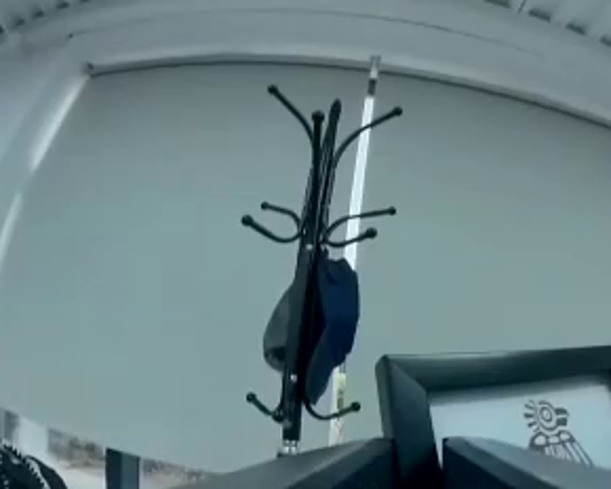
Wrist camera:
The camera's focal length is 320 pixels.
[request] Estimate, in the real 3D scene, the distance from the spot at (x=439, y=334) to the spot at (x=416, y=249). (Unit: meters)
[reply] Roughly 0.322 m.
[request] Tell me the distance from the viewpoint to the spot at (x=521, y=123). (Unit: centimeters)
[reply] The spot at (x=521, y=123) sits about 128.8 cm away.
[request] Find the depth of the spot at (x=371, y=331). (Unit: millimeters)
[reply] Approximately 1026 mm.
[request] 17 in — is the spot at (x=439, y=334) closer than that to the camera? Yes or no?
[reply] no
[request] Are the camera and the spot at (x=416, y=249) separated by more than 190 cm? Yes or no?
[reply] no
